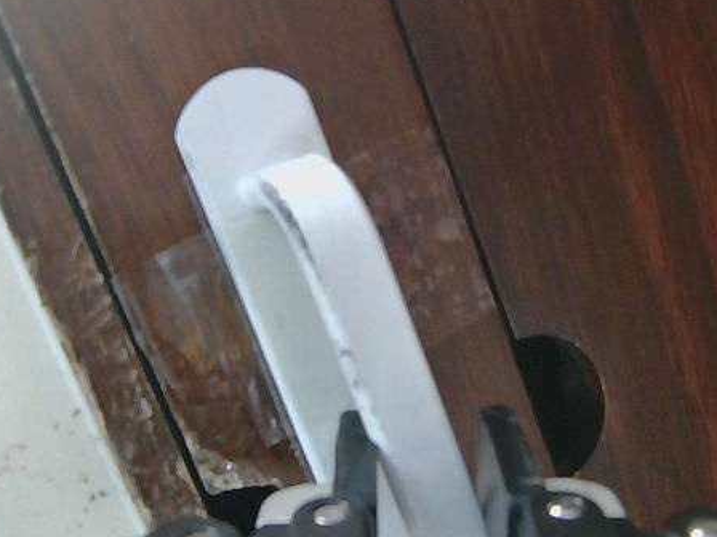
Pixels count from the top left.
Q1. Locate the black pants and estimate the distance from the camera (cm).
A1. No black pants in view.

Q2. Based on this photo, what's the distance between the surface at column 200, row 77 and the surface at column 189, row 459 (cm)? Just the number.
A2. 7.9

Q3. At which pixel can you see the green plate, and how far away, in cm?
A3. No green plate in view.

